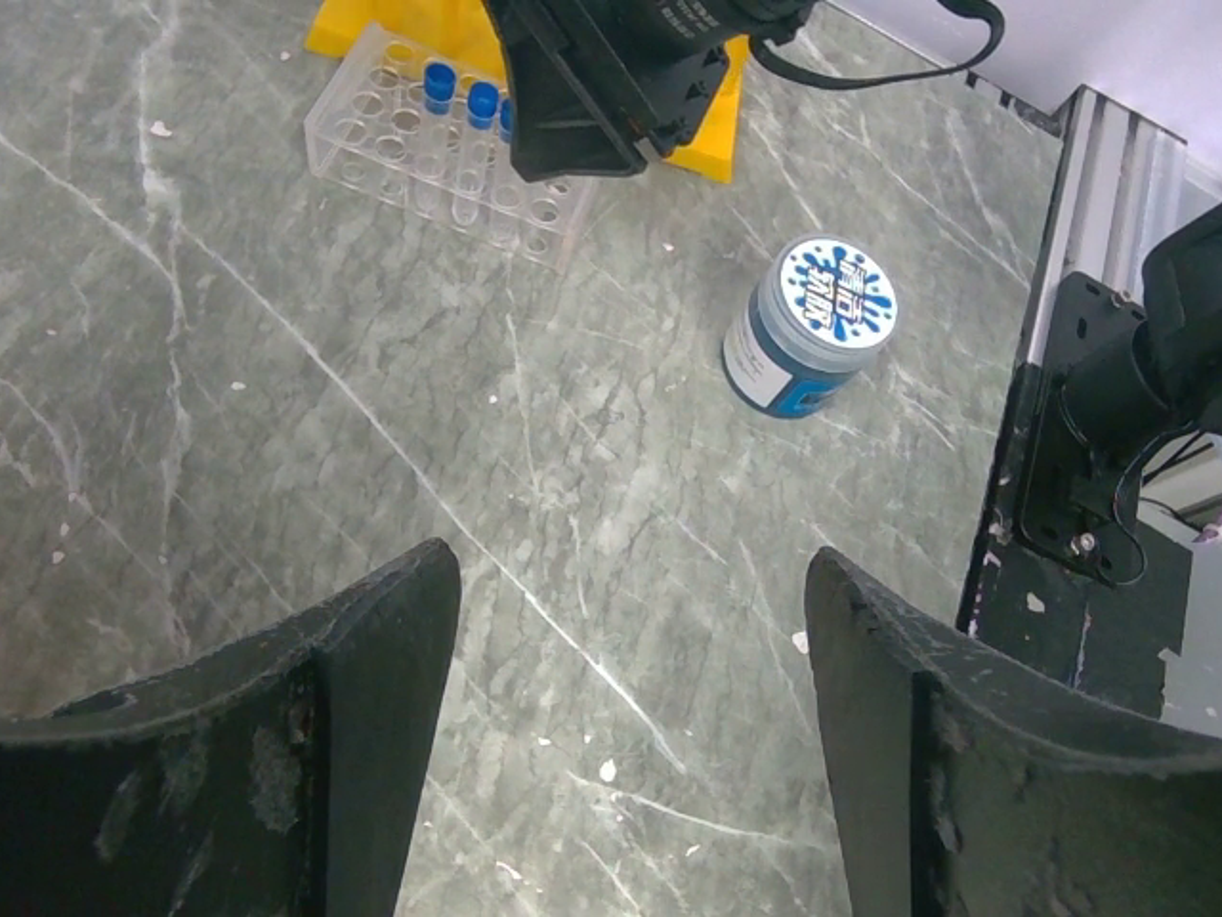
Query: Suppose you stand behind the camera facing the same way. Which shoulder, right or left, is the blue-lidded jar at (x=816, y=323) closer to?
Result: Right
Query: Would the blue-lidded jar be on the right or left hand side of a person looking over the camera's shoulder?
Result: Right
